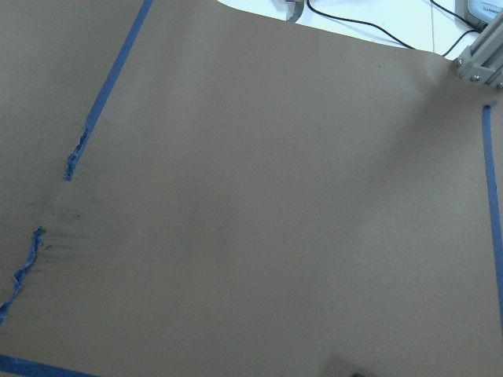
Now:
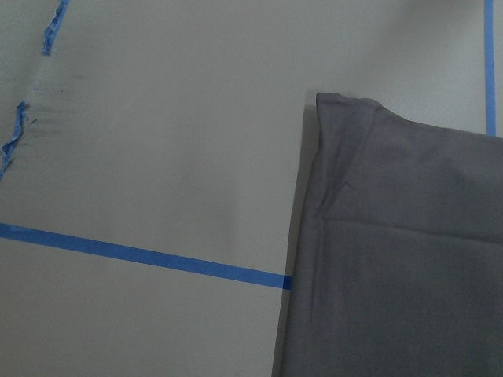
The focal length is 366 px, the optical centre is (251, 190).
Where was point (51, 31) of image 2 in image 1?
[74, 157]
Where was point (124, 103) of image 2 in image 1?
[137, 228]
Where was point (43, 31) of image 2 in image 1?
[66, 157]
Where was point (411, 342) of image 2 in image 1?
out of view
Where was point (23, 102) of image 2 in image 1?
[40, 227]
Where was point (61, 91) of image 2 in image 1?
[78, 216]
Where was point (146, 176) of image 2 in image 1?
[154, 305]
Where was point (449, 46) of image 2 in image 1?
[450, 170]
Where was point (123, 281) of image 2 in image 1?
out of view
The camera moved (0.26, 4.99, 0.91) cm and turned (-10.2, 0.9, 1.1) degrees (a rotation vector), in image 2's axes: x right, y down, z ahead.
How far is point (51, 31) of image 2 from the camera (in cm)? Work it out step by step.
Match in image 1: (74, 157)
Lens distortion: small
Corrected for the turn = (74, 157) rotated by (10.2, -0.9, -1.1) degrees = (60, 93)
Shift in y = 93 - 31 = 62 px
Pixels from centre = 93 - 190 = -97 px
Depth = (focal length · move down - pixels from centre · move ahead) / shift = (366 · 4.99 - (-97) · 0.91) / 62 = (1826.34 - (-88.27)) / 62 = 1914.61 / 62 = 30.9 cm
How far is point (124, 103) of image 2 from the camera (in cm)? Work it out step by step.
Match in image 1: (137, 228)
Lens distortion: small
Corrected for the turn = (137, 228) rotated by (10.2, -0.9, -1.1) degrees = (131, 165)
Shift in y = 165 - 103 = 62 px
Pixels from centre = 165 - 190 = -25 px
Depth = (focal length · move down - pixels from centre · move ahead) / shift = (366 · 4.99 - (-25) · 0.91) / 62 = (1826.34 - (-22.75)) / 62 = 1849.09 / 62 = 29.8 cm
